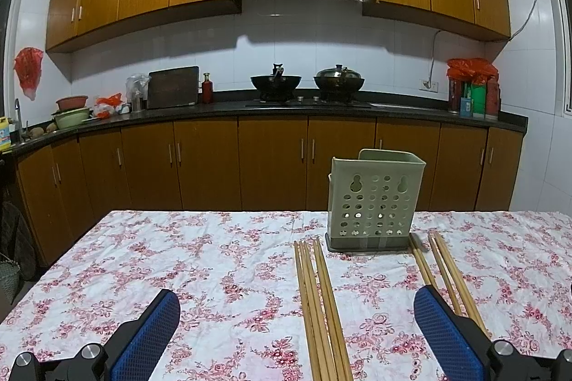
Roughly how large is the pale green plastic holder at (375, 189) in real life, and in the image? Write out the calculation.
Real size ≈ 15.5 cm
Edge pixels: (373, 250), (378, 149)
Apparent size = √((378 − 373)² + (250 − 149)²) = 101 px
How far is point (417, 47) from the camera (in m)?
1.781
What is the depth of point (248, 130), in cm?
147.5
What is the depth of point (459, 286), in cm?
33.0
